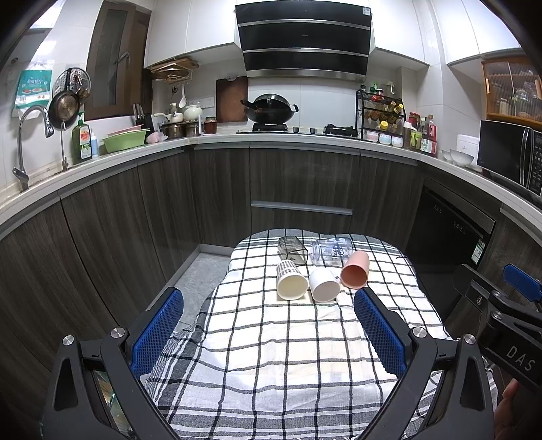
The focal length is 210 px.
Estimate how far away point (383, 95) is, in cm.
111.6
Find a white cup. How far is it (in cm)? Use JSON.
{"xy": [324, 284], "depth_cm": 44.7}
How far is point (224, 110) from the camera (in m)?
1.485
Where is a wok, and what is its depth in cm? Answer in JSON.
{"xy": [269, 108], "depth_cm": 109.5}
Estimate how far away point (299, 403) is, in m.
0.255
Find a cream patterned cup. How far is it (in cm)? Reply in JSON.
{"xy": [290, 281], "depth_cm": 46.2}
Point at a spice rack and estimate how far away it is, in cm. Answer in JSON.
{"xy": [379, 117], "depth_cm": 117.5}
